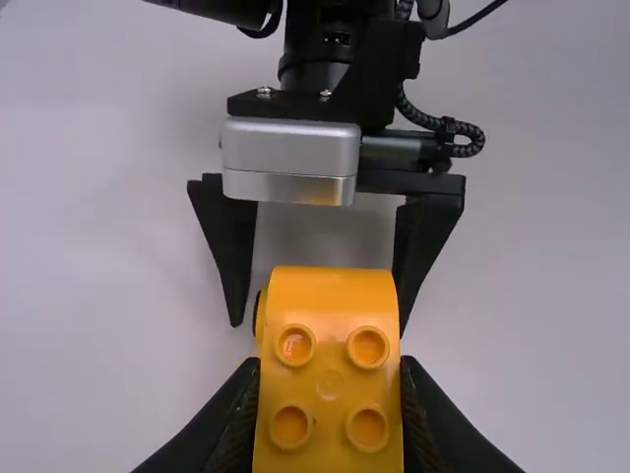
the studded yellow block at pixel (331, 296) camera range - 0.10 m
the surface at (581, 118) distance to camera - 0.31 m
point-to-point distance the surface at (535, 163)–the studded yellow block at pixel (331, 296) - 0.25 m
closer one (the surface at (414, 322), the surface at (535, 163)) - The surface at (414, 322)
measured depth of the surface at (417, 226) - 0.17 m
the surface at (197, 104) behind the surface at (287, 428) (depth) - 0.21 m
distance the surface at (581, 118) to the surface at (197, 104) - 0.31 m
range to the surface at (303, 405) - 0.09 m
